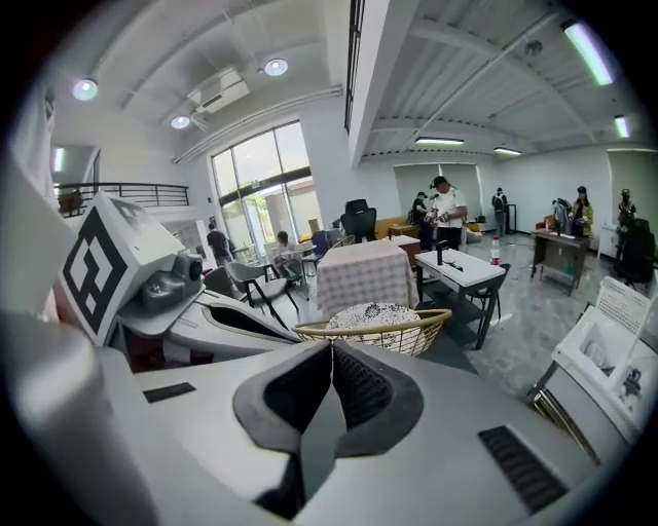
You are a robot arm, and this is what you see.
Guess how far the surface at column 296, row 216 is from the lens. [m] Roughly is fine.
4.9
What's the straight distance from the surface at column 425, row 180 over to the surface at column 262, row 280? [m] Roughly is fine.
5.2
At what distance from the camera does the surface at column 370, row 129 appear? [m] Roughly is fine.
2.2
